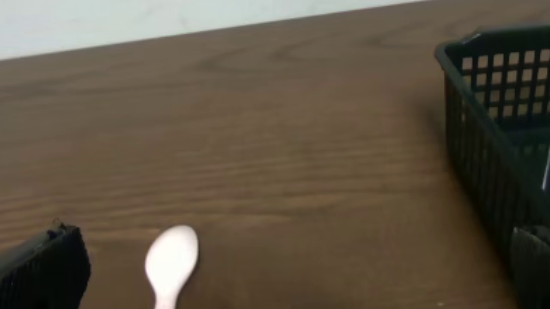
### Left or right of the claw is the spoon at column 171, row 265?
Left, as far as I can tell.

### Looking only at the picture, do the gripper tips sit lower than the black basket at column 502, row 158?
Yes.

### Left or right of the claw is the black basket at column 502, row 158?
Right, as far as I can tell.

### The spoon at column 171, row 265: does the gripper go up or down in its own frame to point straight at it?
Move down.

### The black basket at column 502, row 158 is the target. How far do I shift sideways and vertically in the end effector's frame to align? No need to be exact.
It's 11 cm right and 7 cm down.

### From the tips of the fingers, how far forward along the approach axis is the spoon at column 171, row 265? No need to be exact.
The spoon at column 171, row 265: 14 cm.

